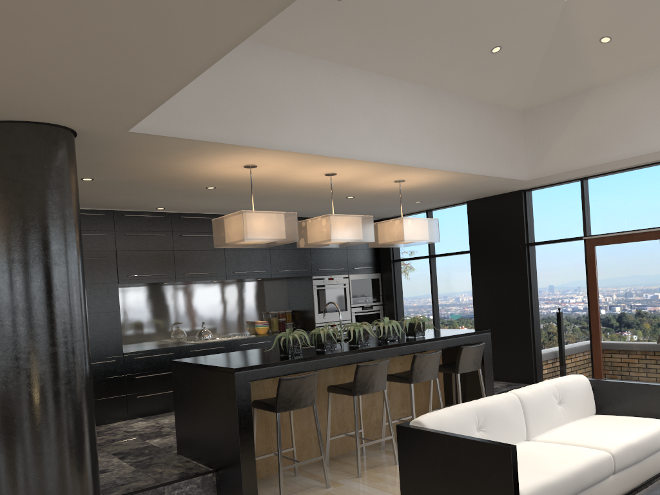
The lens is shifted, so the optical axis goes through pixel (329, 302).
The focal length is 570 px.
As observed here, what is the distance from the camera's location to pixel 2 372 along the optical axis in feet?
11.2

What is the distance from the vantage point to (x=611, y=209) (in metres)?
6.52

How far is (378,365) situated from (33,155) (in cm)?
303

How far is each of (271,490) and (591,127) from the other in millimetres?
4897

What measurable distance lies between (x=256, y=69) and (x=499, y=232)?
4.35 metres

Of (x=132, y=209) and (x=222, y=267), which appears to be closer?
(x=132, y=209)

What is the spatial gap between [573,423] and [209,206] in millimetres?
4769

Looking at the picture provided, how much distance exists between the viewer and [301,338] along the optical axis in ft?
16.0

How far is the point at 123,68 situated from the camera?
2777 millimetres

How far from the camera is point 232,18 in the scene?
235 centimetres

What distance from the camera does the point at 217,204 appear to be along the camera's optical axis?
22.6 ft

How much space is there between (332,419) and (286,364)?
4.10 ft

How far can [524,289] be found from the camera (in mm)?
7354

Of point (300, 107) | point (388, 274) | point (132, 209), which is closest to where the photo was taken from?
point (300, 107)

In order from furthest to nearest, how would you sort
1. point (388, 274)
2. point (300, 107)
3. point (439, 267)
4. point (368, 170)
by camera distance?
1. point (388, 274)
2. point (439, 267)
3. point (368, 170)
4. point (300, 107)

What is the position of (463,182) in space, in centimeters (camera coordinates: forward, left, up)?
(648, -152, 137)

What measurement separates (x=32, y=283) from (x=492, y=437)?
3.03 meters

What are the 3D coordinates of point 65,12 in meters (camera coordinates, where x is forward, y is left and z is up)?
(2.22, 1.03, 1.13)

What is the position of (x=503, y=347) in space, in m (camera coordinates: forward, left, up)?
(7.66, -2.34, -0.62)

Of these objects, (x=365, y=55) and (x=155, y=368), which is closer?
(x=365, y=55)

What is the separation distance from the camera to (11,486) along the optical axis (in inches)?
135

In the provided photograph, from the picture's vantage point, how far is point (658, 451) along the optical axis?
3.90 metres
